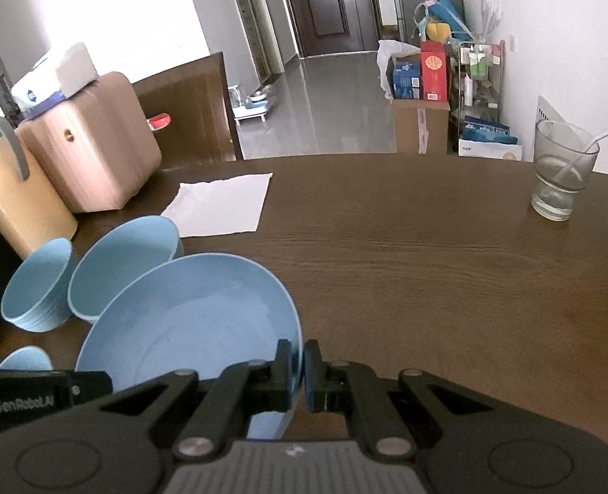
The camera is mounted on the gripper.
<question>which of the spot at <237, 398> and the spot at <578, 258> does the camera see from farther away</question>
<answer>the spot at <578, 258></answer>
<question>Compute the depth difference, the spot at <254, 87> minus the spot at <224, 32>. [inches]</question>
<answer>approximately 26.1 inches</answer>
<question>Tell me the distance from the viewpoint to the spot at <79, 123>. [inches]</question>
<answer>approximately 16.1 inches</answer>
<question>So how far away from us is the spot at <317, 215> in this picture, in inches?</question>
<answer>approximately 16.6 inches</answer>
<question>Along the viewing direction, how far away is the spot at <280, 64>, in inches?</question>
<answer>approximately 144.7 inches</answer>
